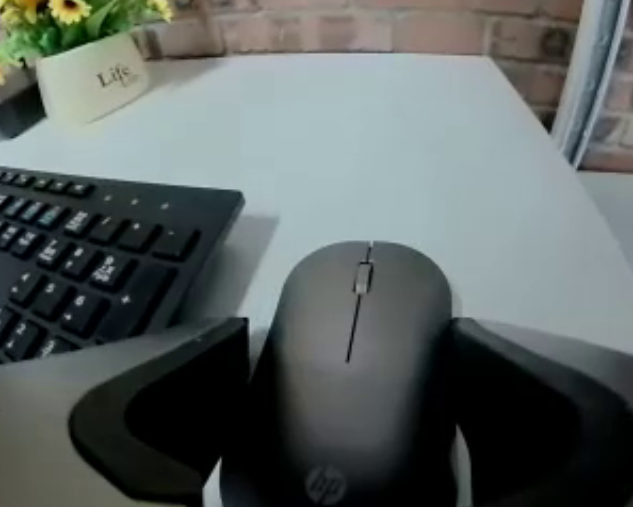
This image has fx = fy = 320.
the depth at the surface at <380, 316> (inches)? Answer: 3.9
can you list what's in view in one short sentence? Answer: there's a black hp mouse between two gripper fingers, a black keyboard, and a white pot of yellow flowers on a table by a brick wall.
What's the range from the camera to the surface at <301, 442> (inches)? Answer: 3.2
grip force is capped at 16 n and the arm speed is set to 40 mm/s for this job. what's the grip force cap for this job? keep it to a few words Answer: 16 n
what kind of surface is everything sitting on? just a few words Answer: a plain white tabletop
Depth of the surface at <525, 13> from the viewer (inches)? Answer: 10.4
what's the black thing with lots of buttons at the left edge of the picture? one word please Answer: keyboard
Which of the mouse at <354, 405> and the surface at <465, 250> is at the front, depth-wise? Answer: mouse at <354, 405>
